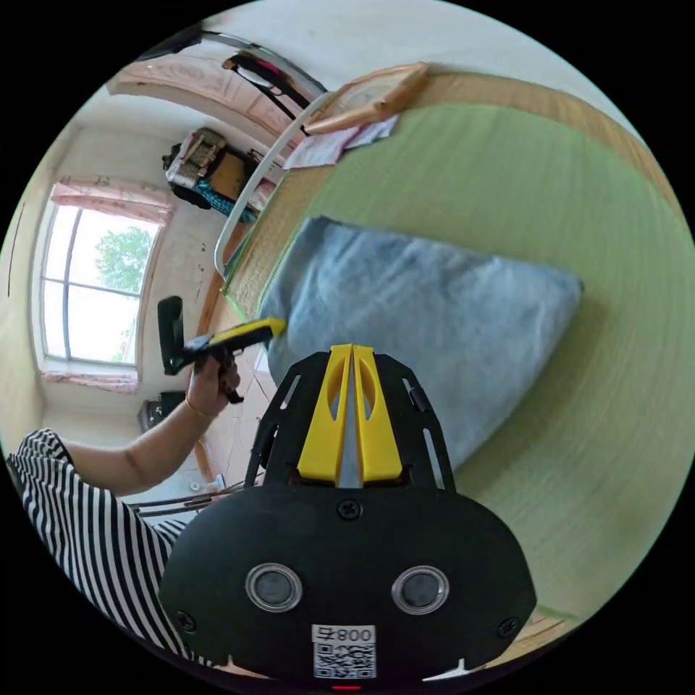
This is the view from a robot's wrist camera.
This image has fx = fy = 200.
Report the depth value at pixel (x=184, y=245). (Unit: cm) 241.5 cm
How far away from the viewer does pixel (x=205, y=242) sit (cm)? 262.6 cm
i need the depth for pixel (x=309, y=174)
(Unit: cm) 60.2 cm
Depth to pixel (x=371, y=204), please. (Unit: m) 0.418 m
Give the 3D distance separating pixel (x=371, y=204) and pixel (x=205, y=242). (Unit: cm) 366.2 cm
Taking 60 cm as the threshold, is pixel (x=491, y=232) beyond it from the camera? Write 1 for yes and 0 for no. 0
